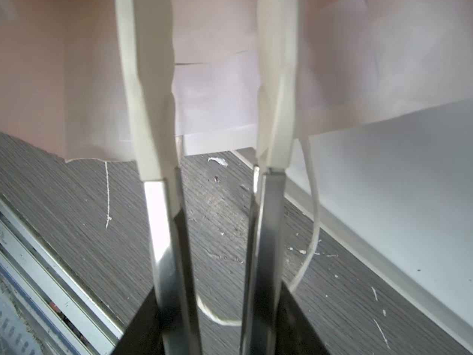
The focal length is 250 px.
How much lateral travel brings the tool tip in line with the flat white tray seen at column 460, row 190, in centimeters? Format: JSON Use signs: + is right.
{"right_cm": 14.5}
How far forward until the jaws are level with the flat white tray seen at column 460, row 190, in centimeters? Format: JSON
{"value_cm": 5.9}
